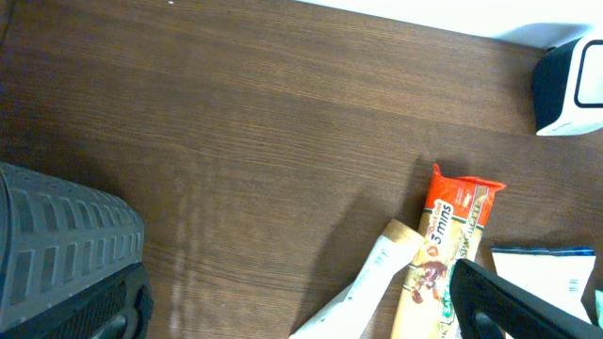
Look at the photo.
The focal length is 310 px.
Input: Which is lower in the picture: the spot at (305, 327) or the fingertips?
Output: The spot at (305, 327) is lower in the picture.
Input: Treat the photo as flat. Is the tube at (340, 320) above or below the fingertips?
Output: The tube at (340, 320) appears below the fingertips in the photo.
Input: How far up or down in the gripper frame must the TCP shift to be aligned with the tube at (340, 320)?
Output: Just 26.1 cm down.
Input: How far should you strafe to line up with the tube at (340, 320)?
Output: About 4.7 cm to the right.
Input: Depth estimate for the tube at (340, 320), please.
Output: Depth: 37.7 cm.
